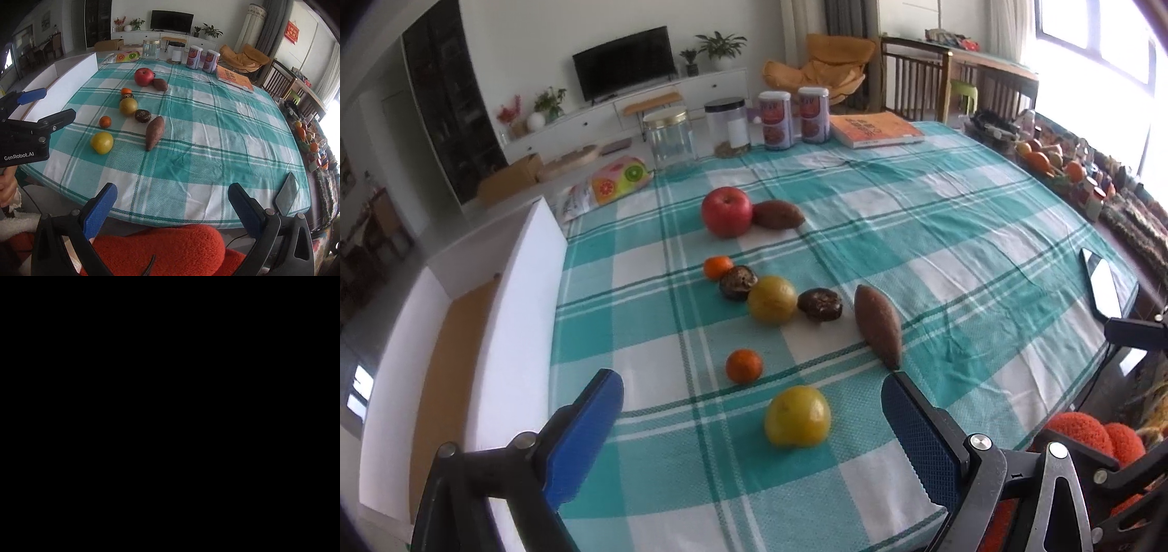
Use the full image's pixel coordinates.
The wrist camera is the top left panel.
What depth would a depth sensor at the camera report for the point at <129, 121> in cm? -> 32.0 cm
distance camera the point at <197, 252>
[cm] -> 14.5 cm
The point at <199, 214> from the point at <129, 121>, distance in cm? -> 27.0 cm
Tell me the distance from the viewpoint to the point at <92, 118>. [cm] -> 31.1 cm
